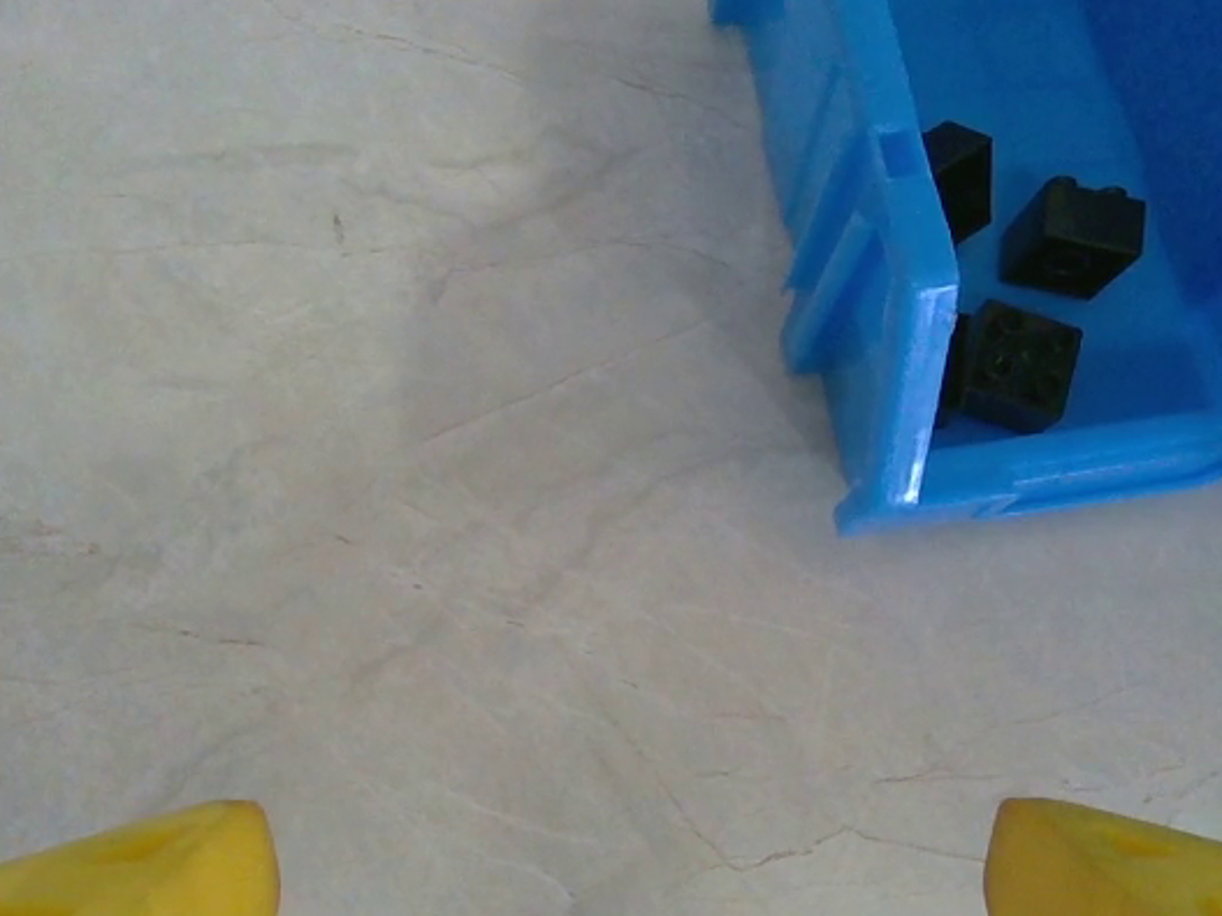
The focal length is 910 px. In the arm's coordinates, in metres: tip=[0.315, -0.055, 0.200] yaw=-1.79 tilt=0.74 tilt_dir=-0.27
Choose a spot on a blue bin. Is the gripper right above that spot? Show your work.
Blue bin: at (1199, 80)
Going straight down, the gripper lands at: (599, 800)
Error right in the image ≈ 0.181 m
Error up in the image ≈ 0.208 m
Image right, in the arm's axes = (cos(yaw), sin(yaw)) = (cos(-1.79), sin(-1.79)) = (-0.217, -0.976)
Image up, in the arm's axes = (-sin(yaw), cos(yaw)) = (0.976, -0.217)
Move = error right · image right + error up · image up = 0.181 · (-0.217, -0.976) + 0.208 · (0.976, -0.217) = (0.164, -0.222) m
New position = tip + move = (0.315, -0.055) + (0.164, -0.222) = (0.479, -0.277) m
Length of the move = √(0.164² + (-0.222)²) = 0.276 m
Lined up (within 0.02 m)? 0.276 ≥ 0.02, so no
